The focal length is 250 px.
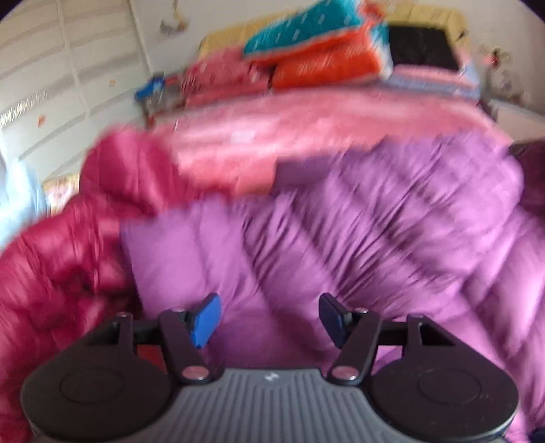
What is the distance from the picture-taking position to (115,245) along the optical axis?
173 millimetres

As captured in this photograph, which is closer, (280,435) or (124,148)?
(280,435)

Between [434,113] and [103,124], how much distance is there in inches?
88.80

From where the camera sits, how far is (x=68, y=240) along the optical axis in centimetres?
14.2

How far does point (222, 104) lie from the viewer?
1.169m

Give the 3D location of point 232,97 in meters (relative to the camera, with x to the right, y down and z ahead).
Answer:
(-0.203, -0.764, 1.197)

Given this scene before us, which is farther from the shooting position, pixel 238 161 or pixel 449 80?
pixel 449 80

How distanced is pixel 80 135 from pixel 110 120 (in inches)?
12.50

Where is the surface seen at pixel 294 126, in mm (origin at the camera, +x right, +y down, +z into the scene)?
(60, -289, 598)

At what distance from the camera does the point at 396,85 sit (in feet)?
2.877

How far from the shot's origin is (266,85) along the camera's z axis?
3.658ft

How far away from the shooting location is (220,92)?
1.210 meters

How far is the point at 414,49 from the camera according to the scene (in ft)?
2.469

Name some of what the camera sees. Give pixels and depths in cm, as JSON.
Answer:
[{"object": "dark red puffer jacket", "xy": [61, 258], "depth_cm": 13.4}, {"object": "pink bedsheet", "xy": [306, 125], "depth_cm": 58.8}]

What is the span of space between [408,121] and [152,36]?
234.4 centimetres

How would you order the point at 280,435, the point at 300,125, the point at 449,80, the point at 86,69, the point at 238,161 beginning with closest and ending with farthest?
the point at 280,435, the point at 238,161, the point at 300,125, the point at 449,80, the point at 86,69

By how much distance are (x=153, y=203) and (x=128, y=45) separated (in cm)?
255.3

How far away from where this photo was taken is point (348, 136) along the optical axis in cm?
50.5
